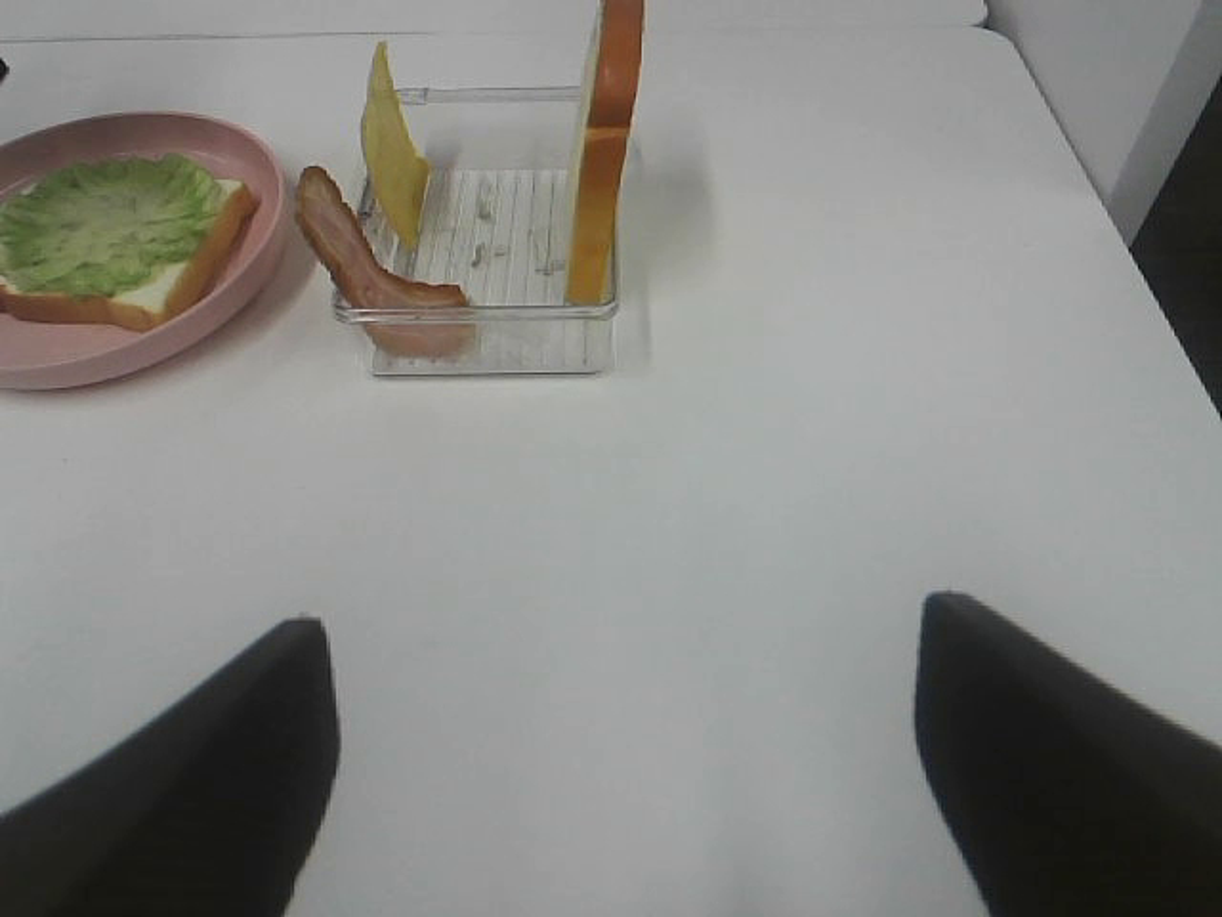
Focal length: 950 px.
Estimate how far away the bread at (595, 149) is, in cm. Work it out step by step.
Real span ~ 2.3 cm
Edge pixels: (575, 147), (624, 154)
Span in pixels = sqrt((624 - 575)**2 + (154 - 147)**2) = 49 px
Depth = focal length * real span / span in pixels = 950 * 2.3 / 49 = 44.6 cm
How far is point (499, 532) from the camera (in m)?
0.416
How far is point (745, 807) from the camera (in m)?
0.338
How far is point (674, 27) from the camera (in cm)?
68.8
